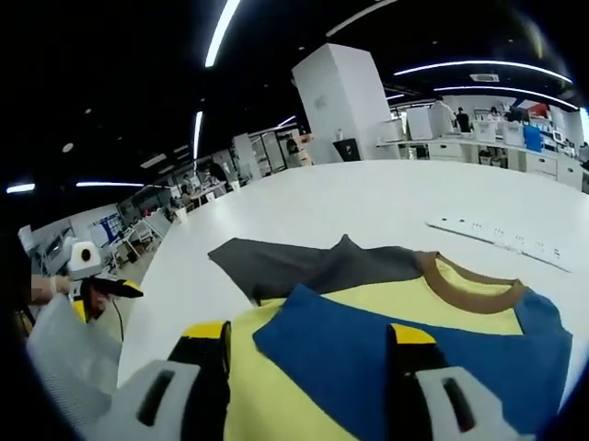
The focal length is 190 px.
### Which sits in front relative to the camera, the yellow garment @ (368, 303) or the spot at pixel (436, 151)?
The yellow garment @ (368, 303).

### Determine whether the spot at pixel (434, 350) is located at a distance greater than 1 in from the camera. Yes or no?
Yes.

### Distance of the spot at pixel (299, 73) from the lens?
~245.3 cm.

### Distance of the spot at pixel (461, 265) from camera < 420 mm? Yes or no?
Yes.

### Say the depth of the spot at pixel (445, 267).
~18.0 cm.

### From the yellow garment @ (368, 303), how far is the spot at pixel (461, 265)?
~13.3 cm.

